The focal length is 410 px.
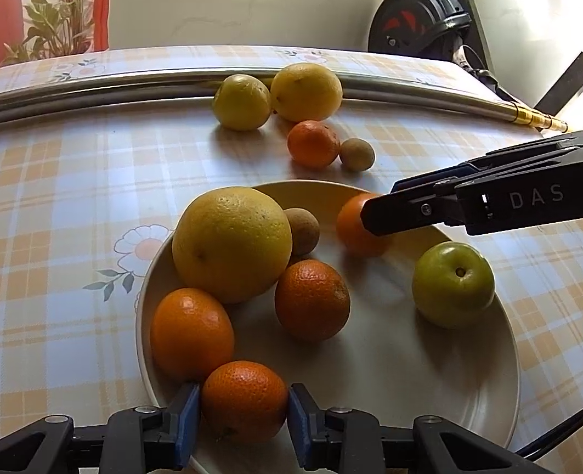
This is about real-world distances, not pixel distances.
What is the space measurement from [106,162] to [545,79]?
1.297 meters

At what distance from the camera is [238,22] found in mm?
1324

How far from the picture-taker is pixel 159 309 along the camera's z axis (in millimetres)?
158

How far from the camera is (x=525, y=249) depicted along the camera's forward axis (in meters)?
0.303

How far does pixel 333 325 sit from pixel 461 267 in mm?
78

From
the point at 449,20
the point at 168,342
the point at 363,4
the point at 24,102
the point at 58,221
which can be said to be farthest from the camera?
the point at 363,4

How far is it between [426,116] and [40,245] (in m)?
0.393

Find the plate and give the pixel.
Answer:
[456,417]

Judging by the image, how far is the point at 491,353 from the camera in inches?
7.91

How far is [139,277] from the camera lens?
20.7 cm

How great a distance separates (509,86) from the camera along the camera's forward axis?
3.817 ft

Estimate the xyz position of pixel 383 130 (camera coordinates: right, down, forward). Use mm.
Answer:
(88, -102, 377)

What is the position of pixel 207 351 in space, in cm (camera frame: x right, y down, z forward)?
(-3.2, 4.3, 15.0)

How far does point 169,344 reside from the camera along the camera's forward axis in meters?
0.149

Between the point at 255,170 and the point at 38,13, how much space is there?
83.2cm

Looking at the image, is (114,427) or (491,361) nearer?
(114,427)

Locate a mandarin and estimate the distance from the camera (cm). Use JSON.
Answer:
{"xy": [242, 399], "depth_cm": 12.5}

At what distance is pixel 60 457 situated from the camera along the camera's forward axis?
6.8 centimetres

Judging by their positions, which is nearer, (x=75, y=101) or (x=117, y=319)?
(x=117, y=319)
